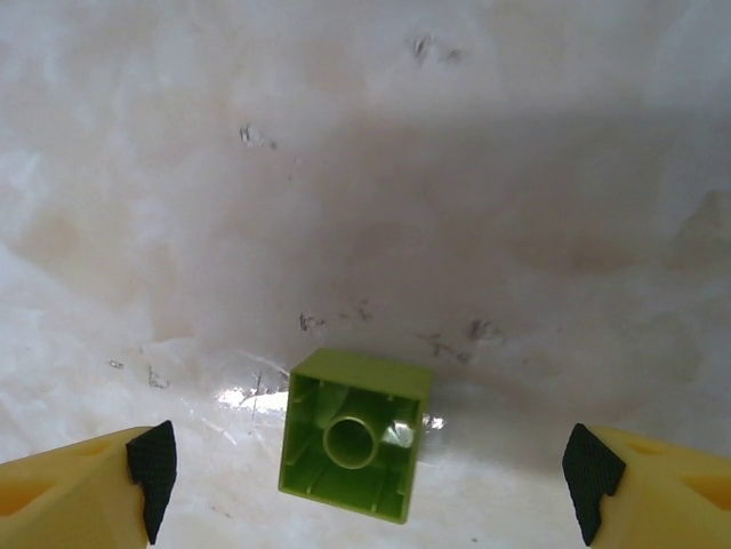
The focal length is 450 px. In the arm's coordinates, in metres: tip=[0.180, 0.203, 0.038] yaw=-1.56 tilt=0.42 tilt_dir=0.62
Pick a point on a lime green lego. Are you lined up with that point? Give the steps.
Lime green lego: pixel (353, 450)
Spot straight below the gripper: (382, 423)
Gap right in the picture ≈ -0.007 m
Gap up in the picture ≈ -0.007 m
Picture right, in the arm's axes = (cos(yaw), sin(yaw)) = (cos(-1.56), sin(-1.56)) = (0.011, -1.000)
Picture up, in the arm's axes = (-sin(yaw), cos(yaw)) = (1.000, 0.011)
Move = gap right · picture right + gap up · picture up = -0.007 · (0.011, -1.000) + (-0.007) · (1.000, 0.011) = (-0.007, 0.007) m
New position = tip + move = (0.180, 0.203) + (-0.007, 0.007) = (0.173, 0.210) m
Distance to move = √((-0.007)² + 0.007²) = 0.010 m
Lined up (within 0.02 m)? 0.010 < 0.02, so yes
